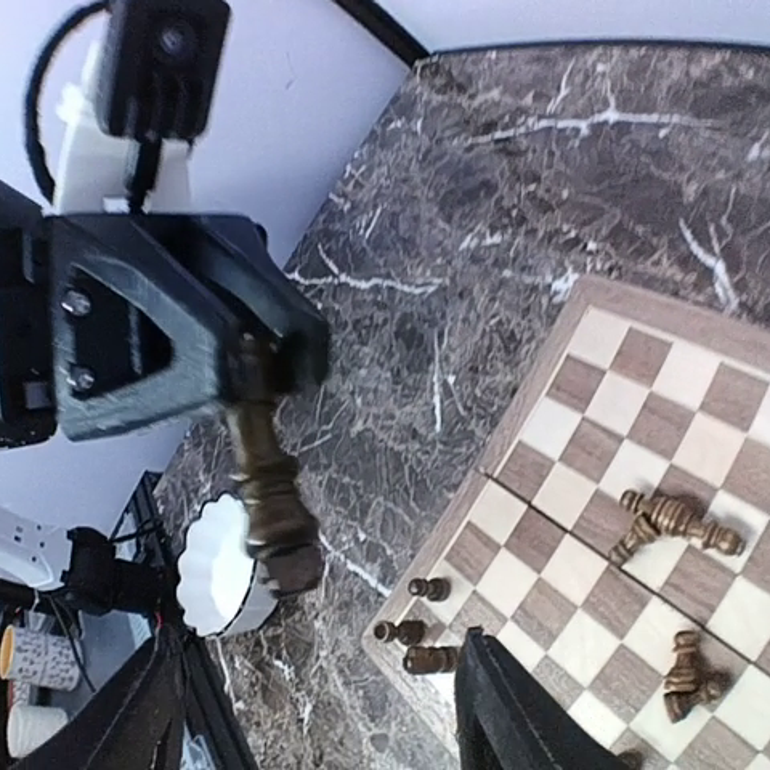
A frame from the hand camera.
left or right from the fingertips to the small pawn @ (680, 705): right
fingertip-to-board @ (652, 393) distance: 0.25 meters
the tiny dark brown chessman @ (435, 589) from gripper fingertips: 0.24 meters
end effector approach offset of the small pawn @ (680, 705): 0.04 meters
